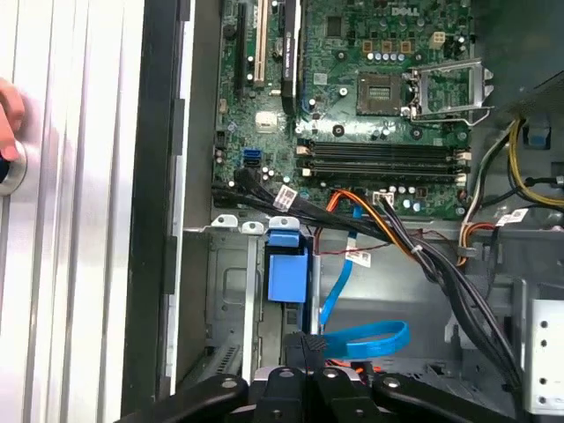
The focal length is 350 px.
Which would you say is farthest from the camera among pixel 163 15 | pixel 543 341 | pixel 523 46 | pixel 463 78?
pixel 463 78

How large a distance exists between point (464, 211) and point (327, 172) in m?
0.136

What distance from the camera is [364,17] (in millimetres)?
346

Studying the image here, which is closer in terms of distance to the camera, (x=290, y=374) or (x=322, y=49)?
(x=290, y=374)

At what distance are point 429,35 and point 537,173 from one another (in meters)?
0.172

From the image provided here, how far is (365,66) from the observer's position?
343mm

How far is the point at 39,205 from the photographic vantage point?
268 mm

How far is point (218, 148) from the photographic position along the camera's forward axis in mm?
343

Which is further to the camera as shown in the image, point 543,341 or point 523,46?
point 523,46

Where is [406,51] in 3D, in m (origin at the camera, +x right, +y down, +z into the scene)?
(0.125, -0.161, 0.341)

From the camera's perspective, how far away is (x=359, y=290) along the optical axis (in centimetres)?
35.4

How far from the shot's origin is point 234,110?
1.139ft

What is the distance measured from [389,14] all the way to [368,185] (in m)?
0.174

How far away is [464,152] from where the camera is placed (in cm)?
32.5

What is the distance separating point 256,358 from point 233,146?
0.208m

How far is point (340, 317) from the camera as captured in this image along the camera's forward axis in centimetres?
35.3

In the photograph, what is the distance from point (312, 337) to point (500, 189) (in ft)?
0.901

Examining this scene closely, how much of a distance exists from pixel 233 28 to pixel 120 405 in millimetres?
331

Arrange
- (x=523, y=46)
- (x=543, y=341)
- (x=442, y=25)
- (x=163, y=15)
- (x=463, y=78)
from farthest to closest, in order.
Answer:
(x=442, y=25) > (x=463, y=78) > (x=523, y=46) > (x=163, y=15) > (x=543, y=341)

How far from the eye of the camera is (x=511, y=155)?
1.046 ft

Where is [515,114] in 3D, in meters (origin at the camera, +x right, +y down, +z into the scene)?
(0.208, -0.090, 0.305)

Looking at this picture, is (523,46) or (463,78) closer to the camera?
(523,46)

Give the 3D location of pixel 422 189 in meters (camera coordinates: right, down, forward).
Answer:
(0.137, -0.025, 0.335)
